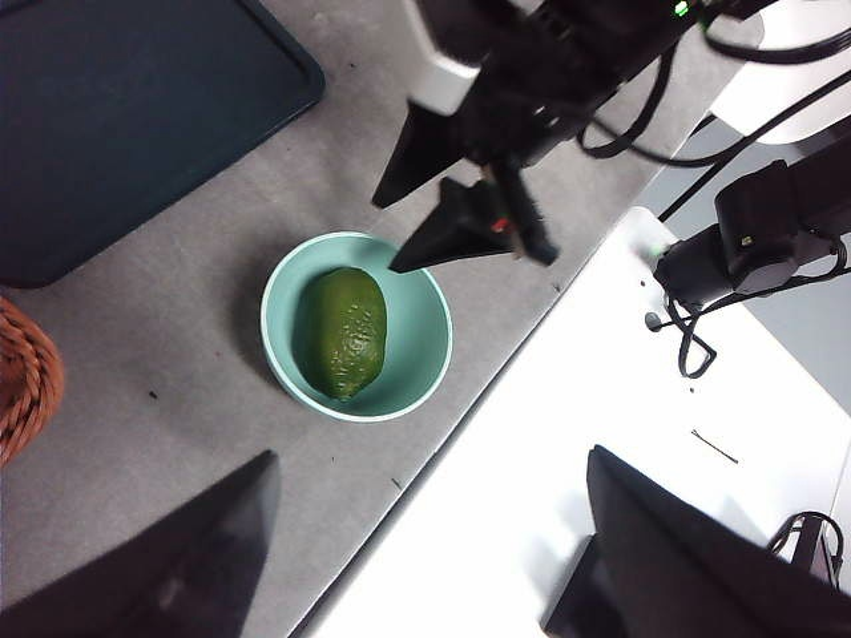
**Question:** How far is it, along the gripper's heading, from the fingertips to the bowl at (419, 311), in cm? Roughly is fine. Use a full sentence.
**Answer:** The approach depth from the fingertips to the bowl at (419, 311) is about 28 cm.

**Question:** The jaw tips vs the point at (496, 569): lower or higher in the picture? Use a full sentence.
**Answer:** In the picture, the jaw tips appear higher than the point at (496, 569).

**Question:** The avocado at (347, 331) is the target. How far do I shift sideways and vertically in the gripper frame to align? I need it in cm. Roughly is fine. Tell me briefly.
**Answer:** Go 5 cm to the left and 6 cm down.

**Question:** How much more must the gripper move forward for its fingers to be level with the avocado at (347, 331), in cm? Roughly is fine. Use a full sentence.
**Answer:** Along the tool axis, the avocado at (347, 331) sits beyond the tool tip by 23 cm.

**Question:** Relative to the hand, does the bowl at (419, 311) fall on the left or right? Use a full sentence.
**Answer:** The side of the gripper that the bowl at (419, 311) is on is the left.

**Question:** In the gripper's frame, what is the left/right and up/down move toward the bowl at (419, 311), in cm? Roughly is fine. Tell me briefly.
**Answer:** It's 1 cm to the left and 7 cm down.

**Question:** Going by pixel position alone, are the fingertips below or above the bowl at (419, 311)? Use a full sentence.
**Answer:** The fingertips appear below the bowl at (419, 311) in the photo.

